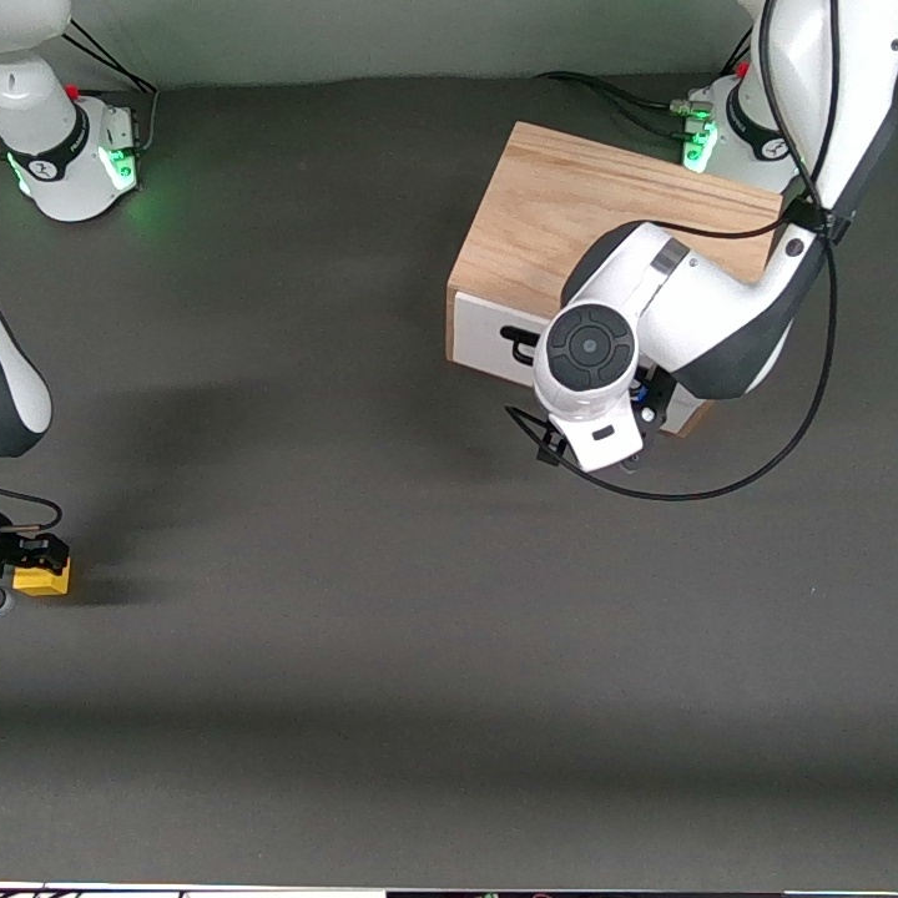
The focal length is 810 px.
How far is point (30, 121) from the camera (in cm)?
108.7
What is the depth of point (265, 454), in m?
1.121
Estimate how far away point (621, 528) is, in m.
1.063
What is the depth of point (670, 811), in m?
0.943
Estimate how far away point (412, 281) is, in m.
1.202
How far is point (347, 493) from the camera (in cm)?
110.0
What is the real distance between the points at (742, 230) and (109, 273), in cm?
88.7
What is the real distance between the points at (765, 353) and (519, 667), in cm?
52.2
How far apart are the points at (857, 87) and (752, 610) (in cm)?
64.4
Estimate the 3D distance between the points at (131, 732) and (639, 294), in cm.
78.2
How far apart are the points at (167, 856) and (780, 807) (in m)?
0.713
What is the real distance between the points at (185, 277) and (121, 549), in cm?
41.8
